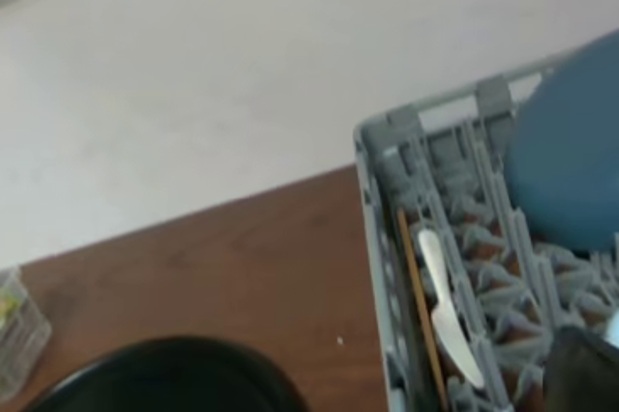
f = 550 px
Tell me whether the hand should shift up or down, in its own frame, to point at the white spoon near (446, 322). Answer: down
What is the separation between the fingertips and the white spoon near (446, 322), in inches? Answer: 14.6 inches
